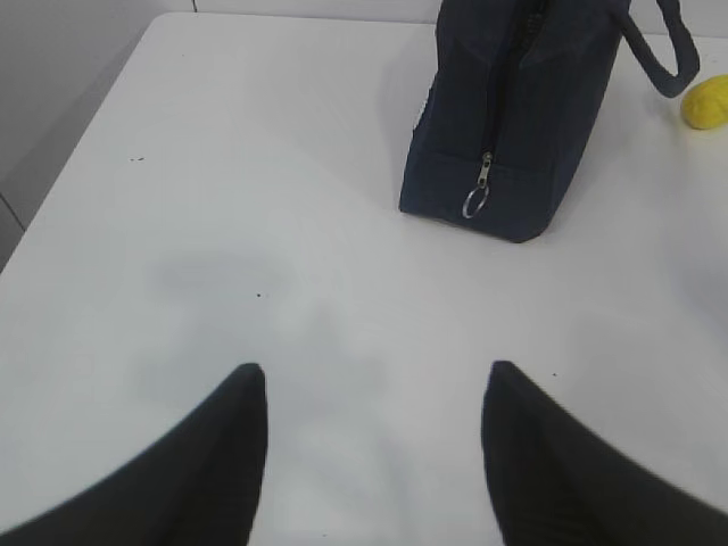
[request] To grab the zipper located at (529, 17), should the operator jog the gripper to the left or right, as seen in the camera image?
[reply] right
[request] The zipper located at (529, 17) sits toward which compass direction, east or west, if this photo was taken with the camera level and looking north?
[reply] east
